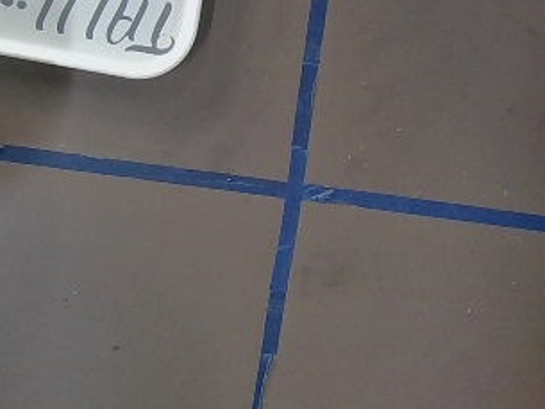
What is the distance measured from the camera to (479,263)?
514mm

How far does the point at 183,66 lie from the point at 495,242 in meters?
0.217

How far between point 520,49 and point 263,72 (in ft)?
0.507

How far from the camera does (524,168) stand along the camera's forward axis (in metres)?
0.508

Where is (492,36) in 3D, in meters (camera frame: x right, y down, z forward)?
(0.131, -0.100, 0.495)

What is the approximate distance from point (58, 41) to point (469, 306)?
29.3 centimetres

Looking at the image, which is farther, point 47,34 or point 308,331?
point 308,331

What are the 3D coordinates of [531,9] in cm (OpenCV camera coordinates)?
(15.4, -11.6, 49.4)

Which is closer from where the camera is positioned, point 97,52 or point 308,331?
point 97,52

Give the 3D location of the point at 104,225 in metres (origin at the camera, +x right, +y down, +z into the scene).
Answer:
(-0.100, 0.013, 0.491)

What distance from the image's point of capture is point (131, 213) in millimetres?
492

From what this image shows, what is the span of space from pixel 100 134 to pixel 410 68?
187mm

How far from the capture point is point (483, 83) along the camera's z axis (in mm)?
498

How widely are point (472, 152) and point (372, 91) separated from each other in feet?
0.234

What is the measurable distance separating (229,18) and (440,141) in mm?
146

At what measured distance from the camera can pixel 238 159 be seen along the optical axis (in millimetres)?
493

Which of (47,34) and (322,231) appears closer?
(47,34)

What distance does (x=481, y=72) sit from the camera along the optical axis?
49.7cm

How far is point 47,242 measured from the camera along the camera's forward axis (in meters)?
0.488

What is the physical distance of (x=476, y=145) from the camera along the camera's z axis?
1.652 ft

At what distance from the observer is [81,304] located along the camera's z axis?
1.626ft
